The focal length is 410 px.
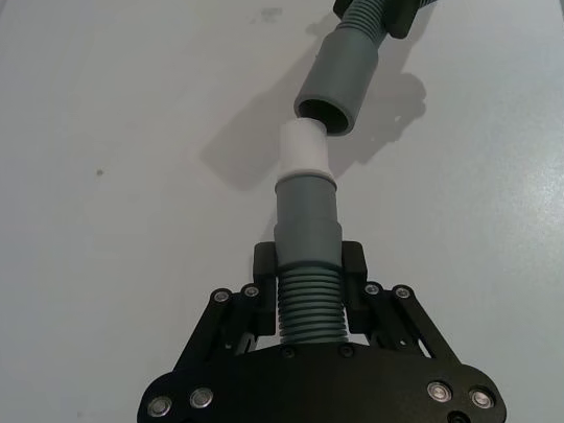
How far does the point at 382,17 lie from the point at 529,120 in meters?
0.145

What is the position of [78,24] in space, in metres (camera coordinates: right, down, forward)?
(-0.188, -0.173, 0.381)

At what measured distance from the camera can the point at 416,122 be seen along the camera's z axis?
0.278 metres

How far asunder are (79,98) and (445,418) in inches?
13.45

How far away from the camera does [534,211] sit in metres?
0.236

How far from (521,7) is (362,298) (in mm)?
318

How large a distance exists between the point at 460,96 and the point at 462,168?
0.063 meters

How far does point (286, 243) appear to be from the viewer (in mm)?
158

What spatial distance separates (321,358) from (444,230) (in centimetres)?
15.3

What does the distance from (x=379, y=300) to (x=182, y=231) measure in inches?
6.17

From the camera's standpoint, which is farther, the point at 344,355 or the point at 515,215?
the point at 515,215

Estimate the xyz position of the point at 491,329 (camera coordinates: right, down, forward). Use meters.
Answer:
(0.109, 0.061, 0.209)

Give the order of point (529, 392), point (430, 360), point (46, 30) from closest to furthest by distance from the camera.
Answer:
point (430, 360)
point (529, 392)
point (46, 30)

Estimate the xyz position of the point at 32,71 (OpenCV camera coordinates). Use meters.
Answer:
(-0.215, -0.121, 0.357)

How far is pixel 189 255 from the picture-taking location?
25.4cm

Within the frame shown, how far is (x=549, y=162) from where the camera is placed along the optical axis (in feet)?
0.826

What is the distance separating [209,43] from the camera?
345 millimetres

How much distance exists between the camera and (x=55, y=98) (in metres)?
0.337

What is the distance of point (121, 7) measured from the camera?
0.386 m

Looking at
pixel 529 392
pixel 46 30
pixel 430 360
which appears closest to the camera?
pixel 430 360

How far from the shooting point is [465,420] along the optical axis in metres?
0.094

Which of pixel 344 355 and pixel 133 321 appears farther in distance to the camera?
pixel 133 321

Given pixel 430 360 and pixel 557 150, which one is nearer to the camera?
pixel 430 360
